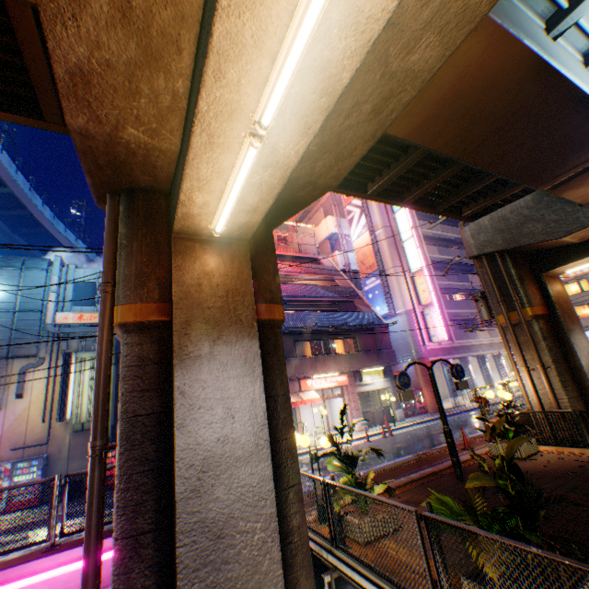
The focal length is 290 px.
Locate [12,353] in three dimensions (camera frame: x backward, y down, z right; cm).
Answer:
(-1531, 309, -1467)

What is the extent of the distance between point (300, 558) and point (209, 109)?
689 cm

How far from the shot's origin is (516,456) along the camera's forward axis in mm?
9477

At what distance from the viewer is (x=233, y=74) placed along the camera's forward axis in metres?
3.02

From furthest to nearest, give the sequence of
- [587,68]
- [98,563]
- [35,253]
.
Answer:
[35,253] → [587,68] → [98,563]

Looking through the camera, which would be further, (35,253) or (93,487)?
(35,253)

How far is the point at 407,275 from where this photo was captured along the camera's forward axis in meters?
28.7

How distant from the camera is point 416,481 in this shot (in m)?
8.83

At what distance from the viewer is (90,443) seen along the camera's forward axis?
4.60 m

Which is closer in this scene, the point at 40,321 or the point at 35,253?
the point at 40,321

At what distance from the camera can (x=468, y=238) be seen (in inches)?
524

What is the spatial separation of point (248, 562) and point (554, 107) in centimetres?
980

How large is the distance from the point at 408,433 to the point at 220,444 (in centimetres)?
1760

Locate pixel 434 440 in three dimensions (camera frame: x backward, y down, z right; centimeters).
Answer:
(-1566, 775, 746)

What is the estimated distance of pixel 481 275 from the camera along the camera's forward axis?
13320 millimetres

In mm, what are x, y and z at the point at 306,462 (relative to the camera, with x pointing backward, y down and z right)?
(-15070, 8595, 589)

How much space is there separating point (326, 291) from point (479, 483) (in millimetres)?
22486

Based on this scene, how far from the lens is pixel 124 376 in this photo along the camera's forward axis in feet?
16.0

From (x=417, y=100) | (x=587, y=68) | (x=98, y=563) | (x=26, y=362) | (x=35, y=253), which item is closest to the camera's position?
(x=98, y=563)

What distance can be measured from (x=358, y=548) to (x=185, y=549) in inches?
138

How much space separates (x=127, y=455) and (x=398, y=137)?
7.54 m

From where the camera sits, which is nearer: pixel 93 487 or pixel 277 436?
pixel 93 487

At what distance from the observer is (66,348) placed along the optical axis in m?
16.6
